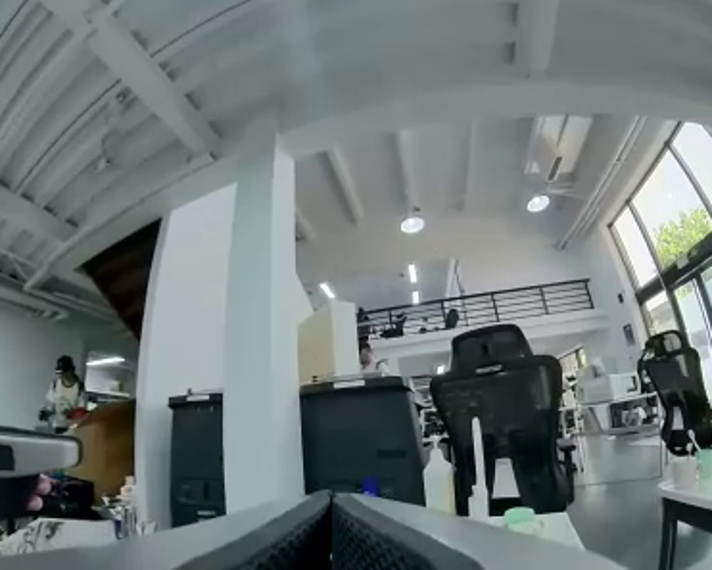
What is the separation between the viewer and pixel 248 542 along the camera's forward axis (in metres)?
0.050

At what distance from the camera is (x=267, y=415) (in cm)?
89.3

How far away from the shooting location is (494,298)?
6.319 m

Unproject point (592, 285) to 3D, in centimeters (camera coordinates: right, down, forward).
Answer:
(539.3, -23.0, 580.2)

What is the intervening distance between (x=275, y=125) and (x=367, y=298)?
19.215 feet

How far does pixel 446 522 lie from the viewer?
6.0cm

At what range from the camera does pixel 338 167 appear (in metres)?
5.617

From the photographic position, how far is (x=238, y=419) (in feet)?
2.973

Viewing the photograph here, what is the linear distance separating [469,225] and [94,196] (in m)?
6.994

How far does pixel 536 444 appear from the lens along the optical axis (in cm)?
94.9

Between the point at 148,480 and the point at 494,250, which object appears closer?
the point at 148,480

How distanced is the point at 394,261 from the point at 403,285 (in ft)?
2.067

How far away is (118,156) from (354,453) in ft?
7.832

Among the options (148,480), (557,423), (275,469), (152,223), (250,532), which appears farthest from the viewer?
(152,223)

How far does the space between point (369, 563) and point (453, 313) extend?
683.2 cm

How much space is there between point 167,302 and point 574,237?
8.073 metres

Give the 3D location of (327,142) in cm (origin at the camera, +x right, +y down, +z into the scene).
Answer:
(-15.6, -83.5, 166.7)

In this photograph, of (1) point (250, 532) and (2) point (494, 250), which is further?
(2) point (494, 250)

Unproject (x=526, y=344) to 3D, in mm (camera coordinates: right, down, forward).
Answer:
(686, 213, 1064)

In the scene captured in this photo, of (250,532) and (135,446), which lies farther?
(135,446)

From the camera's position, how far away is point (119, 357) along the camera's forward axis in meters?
3.504

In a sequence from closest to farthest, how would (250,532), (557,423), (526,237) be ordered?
(250,532) → (557,423) → (526,237)

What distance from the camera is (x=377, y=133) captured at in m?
1.645
